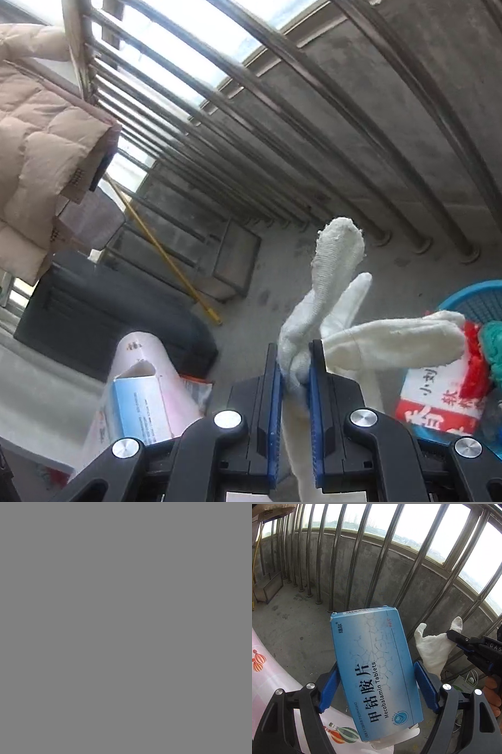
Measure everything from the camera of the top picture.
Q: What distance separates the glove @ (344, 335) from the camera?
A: roughly 12.0cm
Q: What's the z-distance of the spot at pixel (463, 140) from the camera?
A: roughly 35.7cm
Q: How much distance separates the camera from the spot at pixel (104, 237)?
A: roughly 145.4cm
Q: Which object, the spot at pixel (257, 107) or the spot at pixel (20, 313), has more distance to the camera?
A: the spot at pixel (20, 313)
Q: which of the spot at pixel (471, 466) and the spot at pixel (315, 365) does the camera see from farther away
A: the spot at pixel (315, 365)
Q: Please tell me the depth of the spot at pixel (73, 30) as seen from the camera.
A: roughly 58.0cm
